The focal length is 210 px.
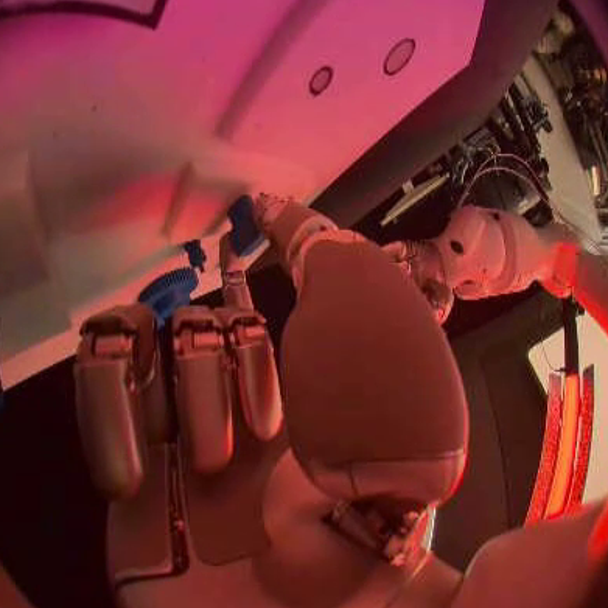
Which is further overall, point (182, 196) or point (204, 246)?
point (204, 246)

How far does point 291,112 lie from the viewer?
0.260ft

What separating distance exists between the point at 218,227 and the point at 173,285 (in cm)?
6.4

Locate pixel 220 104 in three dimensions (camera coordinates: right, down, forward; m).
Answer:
(-0.031, -0.060, 0.060)

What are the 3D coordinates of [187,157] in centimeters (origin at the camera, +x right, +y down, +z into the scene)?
(-5.0, -5.0, 7.2)

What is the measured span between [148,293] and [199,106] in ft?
0.459

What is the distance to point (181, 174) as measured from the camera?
0.255ft

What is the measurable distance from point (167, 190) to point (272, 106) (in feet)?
0.190

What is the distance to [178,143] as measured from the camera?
0.062 m

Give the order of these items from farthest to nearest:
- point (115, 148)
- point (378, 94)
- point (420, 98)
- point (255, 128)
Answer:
point (420, 98) > point (378, 94) > point (255, 128) > point (115, 148)

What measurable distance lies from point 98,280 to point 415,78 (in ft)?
0.771

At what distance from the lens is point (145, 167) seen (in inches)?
2.35

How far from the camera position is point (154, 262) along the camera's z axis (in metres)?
0.125

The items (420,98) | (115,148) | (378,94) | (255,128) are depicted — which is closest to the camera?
(115,148)

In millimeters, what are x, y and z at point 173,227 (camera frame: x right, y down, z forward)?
(-71, -33, 96)

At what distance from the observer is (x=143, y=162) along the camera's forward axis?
5.7 cm

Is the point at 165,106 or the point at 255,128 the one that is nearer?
the point at 165,106

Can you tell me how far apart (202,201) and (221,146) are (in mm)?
27

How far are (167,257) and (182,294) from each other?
0.046 metres

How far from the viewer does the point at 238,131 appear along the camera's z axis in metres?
0.072

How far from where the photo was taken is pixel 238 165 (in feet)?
0.308

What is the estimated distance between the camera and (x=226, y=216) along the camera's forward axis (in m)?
0.127

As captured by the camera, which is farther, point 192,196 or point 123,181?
point 192,196
